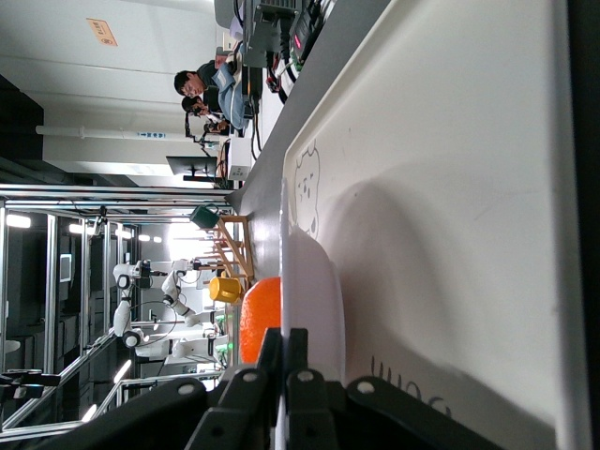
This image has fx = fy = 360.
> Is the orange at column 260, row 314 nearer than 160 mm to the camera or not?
Nope.
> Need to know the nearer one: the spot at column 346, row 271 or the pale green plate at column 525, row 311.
The camera can't see the pale green plate from here.
